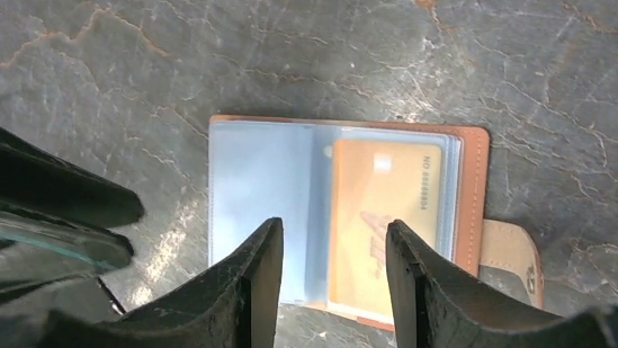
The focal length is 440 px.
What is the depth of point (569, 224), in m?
0.184
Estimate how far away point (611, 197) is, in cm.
17.6
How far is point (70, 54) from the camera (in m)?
0.329
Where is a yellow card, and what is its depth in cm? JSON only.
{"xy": [387, 181], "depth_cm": 21.3}
